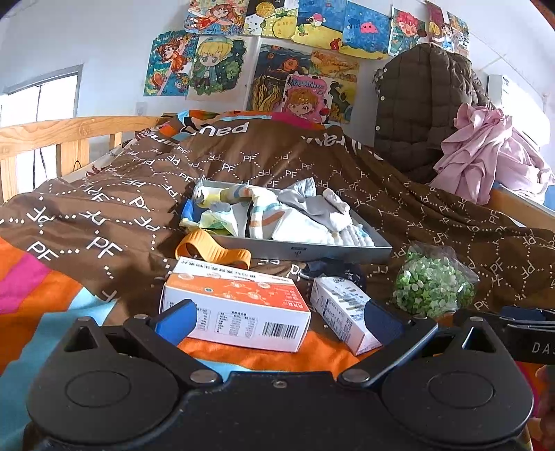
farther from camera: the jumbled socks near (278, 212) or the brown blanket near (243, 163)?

The brown blanket.

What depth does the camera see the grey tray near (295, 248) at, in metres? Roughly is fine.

0.39 metres.

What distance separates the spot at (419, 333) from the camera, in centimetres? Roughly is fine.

8 centimetres.

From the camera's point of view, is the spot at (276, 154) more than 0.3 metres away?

Yes.

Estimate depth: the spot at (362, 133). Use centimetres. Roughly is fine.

124 centimetres.

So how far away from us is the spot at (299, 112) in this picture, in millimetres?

1168 millimetres.

